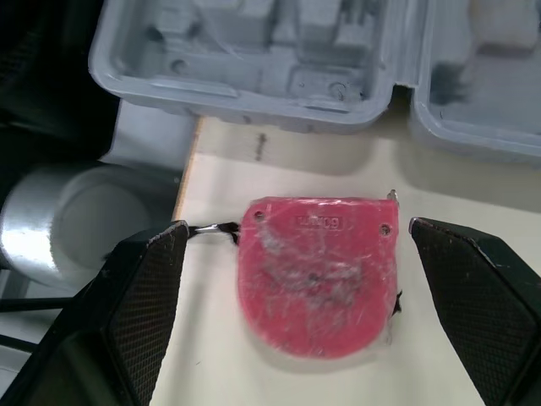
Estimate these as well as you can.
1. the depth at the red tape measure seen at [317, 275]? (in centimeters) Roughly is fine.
Depth: 12 centimeters.
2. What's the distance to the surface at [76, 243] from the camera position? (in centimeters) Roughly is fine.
It's 20 centimeters away.
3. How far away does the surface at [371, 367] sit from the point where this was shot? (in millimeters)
Looks like 121 millimeters.
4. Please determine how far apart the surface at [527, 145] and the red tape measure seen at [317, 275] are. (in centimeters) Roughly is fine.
Roughly 8 centimeters.
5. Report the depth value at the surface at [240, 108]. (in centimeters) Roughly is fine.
Looks like 12 centimeters.
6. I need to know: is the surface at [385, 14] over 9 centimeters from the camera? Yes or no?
Yes.
